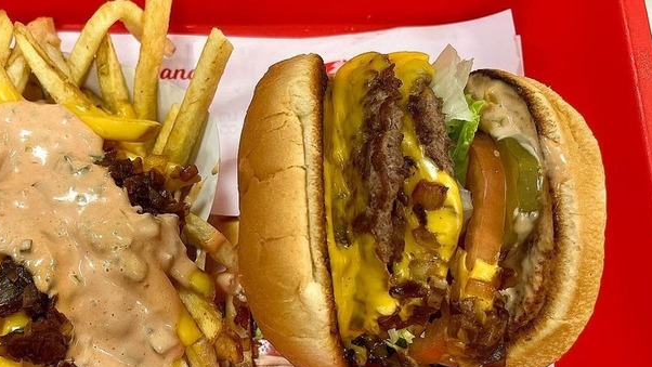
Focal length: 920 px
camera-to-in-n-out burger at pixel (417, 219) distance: 233 millimeters
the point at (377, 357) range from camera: 261 millimeters
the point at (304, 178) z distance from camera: 238 millimeters
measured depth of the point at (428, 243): 233 millimeters
